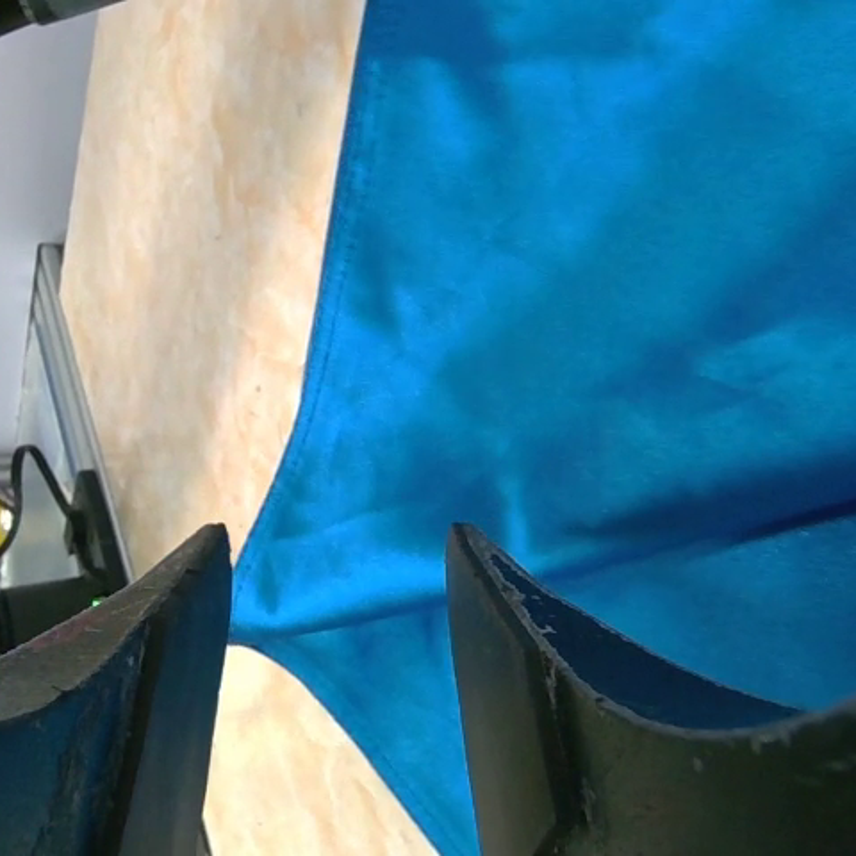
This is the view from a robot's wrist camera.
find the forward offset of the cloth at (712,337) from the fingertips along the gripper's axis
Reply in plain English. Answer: Approximately 1.5 centimetres.
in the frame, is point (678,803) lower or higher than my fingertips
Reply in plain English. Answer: Point (678,803) is lower in the frame.
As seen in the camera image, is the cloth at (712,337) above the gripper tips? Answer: Yes.
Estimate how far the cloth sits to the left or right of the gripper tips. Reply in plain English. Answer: My estimate is 6.3 centimetres to the right.
